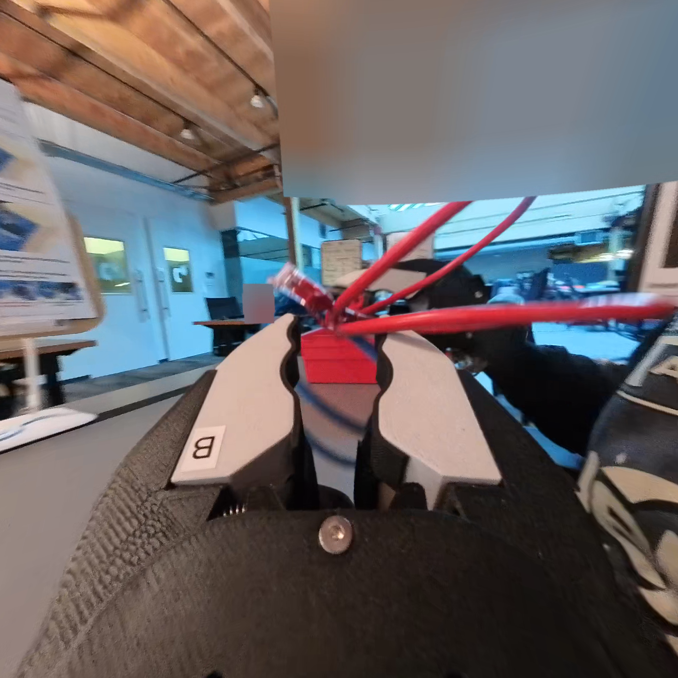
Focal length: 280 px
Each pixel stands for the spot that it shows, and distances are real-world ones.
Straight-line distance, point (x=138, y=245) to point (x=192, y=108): 2.26 m.
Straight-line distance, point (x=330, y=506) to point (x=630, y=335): 5.11 m.
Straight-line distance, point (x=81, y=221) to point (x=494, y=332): 5.35 m.
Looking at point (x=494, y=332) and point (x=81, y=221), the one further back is point (x=81, y=221).
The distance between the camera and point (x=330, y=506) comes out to 0.23 m.
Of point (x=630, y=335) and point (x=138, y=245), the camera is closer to point (x=630, y=335).
